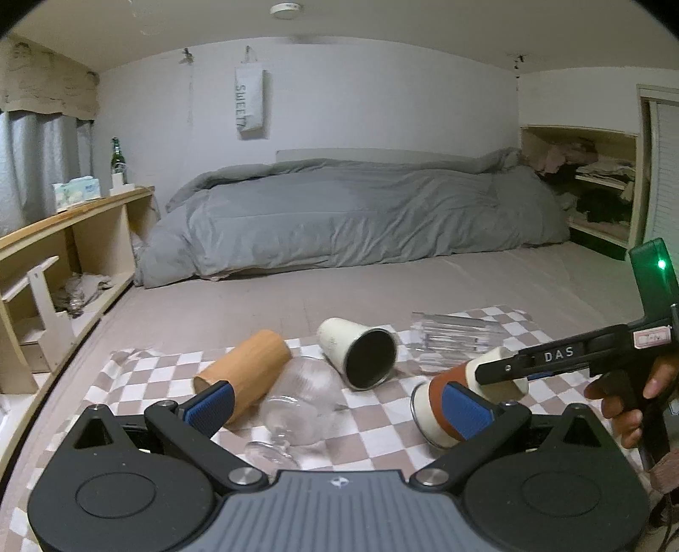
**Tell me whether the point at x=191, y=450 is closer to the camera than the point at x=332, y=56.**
yes

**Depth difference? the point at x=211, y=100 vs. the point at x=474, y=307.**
11.4 in

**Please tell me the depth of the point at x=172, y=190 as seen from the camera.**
46.8 in

